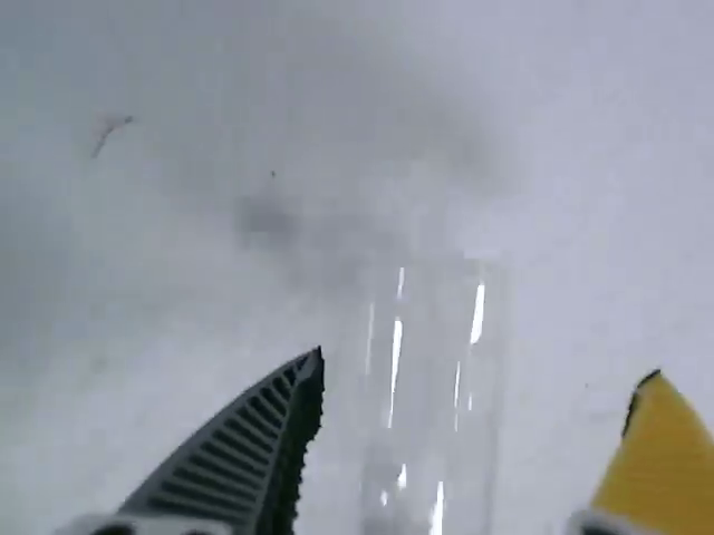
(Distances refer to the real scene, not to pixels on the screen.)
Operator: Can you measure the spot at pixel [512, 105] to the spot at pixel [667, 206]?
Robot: 0.075 meters
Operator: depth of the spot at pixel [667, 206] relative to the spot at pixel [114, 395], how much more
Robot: 0.036 meters
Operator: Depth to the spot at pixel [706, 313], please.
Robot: 0.204 meters
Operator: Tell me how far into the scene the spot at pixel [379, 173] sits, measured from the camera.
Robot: 0.171 meters
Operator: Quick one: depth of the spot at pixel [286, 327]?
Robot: 0.169 meters
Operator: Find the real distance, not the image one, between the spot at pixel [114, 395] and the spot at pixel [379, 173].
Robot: 0.112 meters
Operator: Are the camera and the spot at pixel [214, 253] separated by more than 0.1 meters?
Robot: Yes
